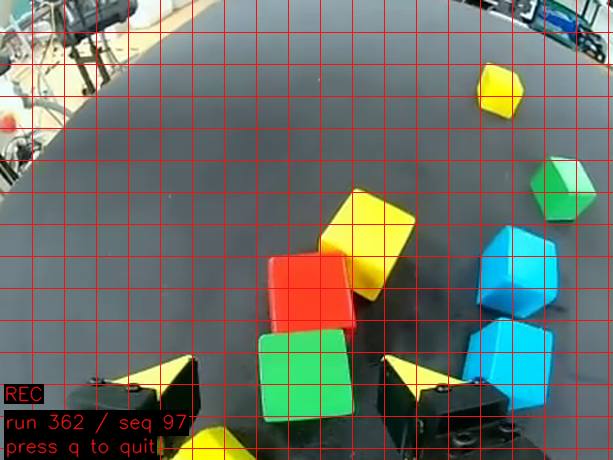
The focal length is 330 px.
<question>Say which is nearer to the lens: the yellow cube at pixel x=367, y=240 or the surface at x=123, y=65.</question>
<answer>the yellow cube at pixel x=367, y=240</answer>
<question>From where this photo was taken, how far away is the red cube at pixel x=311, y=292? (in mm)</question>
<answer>119 millimeters</answer>
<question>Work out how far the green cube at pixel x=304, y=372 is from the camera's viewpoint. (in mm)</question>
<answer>102 millimeters</answer>
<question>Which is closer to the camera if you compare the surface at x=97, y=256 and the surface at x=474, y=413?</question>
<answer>the surface at x=474, y=413</answer>
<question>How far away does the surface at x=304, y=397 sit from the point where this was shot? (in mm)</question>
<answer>97 millimeters</answer>
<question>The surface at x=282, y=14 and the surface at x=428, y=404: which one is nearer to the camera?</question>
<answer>the surface at x=428, y=404</answer>
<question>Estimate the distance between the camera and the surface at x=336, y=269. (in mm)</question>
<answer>124 millimeters</answer>
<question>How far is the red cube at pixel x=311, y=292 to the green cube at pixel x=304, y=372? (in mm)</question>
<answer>29 millimeters</answer>
